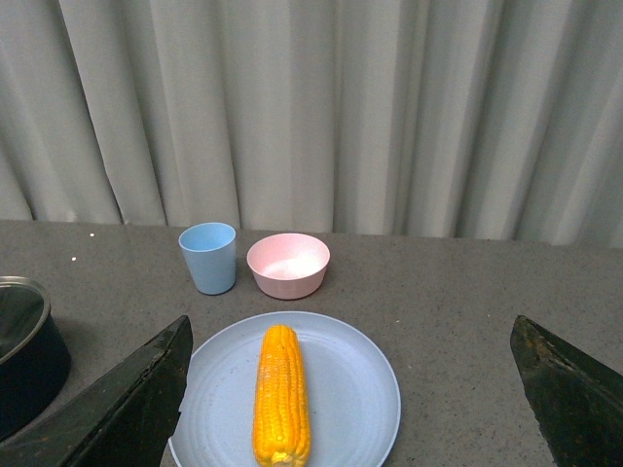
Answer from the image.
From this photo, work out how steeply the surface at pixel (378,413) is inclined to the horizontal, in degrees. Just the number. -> 28
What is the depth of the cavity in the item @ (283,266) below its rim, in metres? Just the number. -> 0.039
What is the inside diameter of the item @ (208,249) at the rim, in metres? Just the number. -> 0.073
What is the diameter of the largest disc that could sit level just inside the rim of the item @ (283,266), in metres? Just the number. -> 0.114
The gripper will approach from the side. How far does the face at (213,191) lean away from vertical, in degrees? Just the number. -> 4
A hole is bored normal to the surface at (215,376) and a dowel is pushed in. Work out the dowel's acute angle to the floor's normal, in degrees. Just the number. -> 23
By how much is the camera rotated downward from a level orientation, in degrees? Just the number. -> 30
